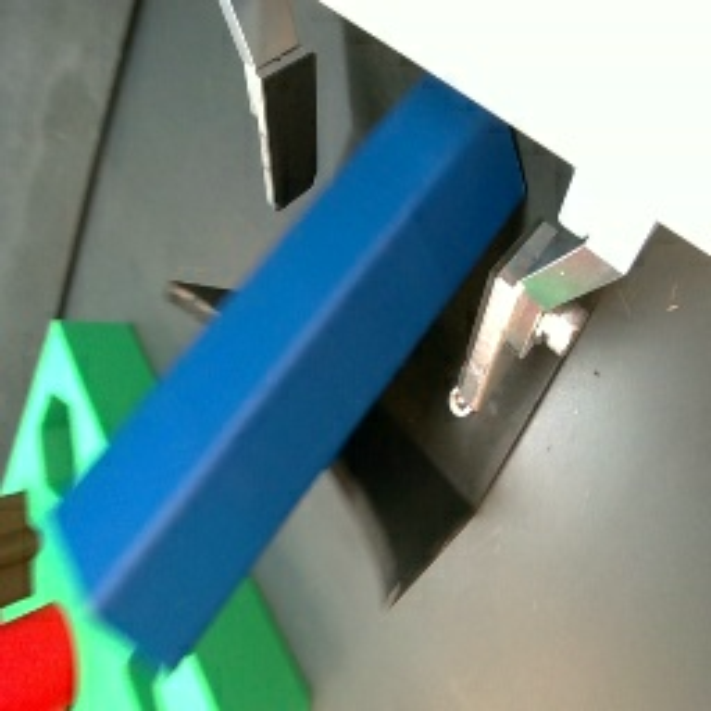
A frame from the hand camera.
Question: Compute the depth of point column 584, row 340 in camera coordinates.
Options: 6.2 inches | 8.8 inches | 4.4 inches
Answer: 6.2 inches

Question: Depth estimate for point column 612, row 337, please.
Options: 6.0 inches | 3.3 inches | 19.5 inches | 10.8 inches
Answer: 6.0 inches

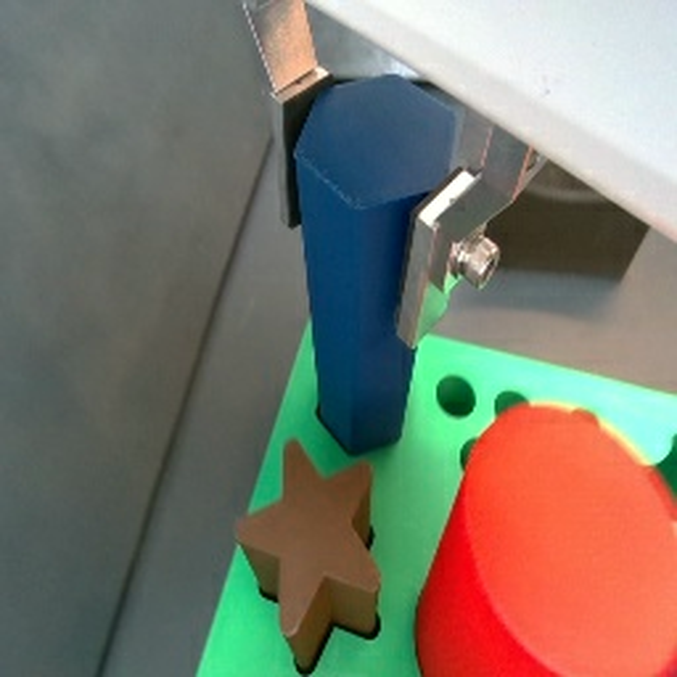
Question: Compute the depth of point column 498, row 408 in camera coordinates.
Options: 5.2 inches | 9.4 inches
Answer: 9.4 inches

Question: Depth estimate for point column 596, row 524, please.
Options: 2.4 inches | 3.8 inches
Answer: 3.8 inches

